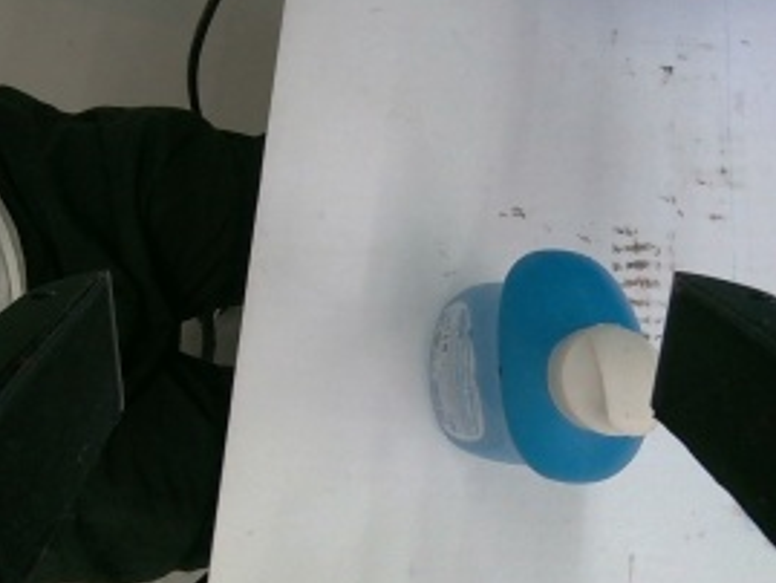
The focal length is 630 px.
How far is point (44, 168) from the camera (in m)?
0.476
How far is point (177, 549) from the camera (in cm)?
46.4
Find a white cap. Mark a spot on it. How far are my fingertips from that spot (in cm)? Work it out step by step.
Where the fingertips would meet: pixel (377, 301), depth: about 11.2 cm
White cap: pixel (601, 362), depth: about 18.3 cm
Forward = object depth - fingertip depth = 18.3 - 11.2 = 7.1 cm
Right of the fingertips: about 7.1 cm
Down from the fingertips: about 2.2 cm
Distance = sqrt(forward^2 + right^2 + down^2) = sqrt(7.1^2 + 7.1^2 + 2.2^2) = 10.3 cm
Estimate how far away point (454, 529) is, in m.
0.358
